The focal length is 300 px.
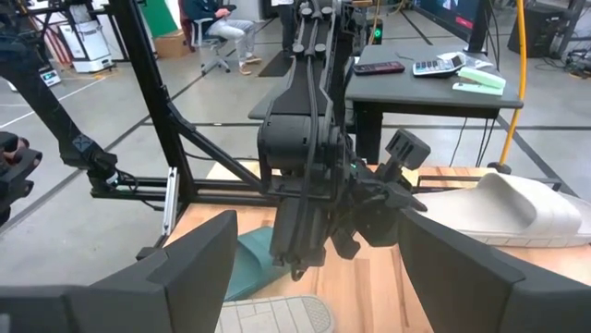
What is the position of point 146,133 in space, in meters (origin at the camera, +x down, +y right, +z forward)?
(-0.354, -1.522, 3.075)

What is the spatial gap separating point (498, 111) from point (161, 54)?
5520 millimetres

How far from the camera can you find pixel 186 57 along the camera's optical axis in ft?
17.585

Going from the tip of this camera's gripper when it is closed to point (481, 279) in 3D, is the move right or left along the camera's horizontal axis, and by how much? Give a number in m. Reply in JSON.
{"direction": "right", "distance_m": 0.032}

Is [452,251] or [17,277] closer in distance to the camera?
[452,251]

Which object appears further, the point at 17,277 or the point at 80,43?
the point at 80,43

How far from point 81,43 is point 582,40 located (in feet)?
22.976

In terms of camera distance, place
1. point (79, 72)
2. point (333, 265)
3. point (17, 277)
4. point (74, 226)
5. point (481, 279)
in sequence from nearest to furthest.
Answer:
point (481, 279) → point (333, 265) → point (17, 277) → point (74, 226) → point (79, 72)

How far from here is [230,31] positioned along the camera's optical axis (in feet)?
14.185

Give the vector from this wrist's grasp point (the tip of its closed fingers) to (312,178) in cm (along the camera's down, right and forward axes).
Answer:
(-0.9, 0.8, 17.7)

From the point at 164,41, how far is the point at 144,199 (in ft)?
16.741

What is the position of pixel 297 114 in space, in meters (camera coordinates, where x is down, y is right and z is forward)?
(-0.050, 0.004, 0.280)

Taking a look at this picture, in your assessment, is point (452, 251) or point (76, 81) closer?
point (452, 251)

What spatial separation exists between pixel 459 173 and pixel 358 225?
54.6 cm

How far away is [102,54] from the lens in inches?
189.60

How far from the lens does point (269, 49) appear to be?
5.270 metres

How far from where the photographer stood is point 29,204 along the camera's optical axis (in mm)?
2204

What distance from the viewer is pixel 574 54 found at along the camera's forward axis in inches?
143.70

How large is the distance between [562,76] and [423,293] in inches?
191.33

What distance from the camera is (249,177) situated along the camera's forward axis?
0.676 meters

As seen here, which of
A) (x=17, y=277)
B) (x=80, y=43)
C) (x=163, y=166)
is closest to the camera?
(x=17, y=277)

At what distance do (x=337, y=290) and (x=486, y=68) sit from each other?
0.820 meters

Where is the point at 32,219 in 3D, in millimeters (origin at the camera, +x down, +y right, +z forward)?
(361, -1821, 2063)

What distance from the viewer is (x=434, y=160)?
7.535 feet

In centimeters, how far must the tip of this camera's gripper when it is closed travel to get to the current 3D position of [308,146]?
16.3

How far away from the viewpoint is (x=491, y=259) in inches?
2.70

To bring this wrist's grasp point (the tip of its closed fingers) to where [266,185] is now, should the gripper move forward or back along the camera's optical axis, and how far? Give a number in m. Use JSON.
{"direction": "forward", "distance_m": 0.201}
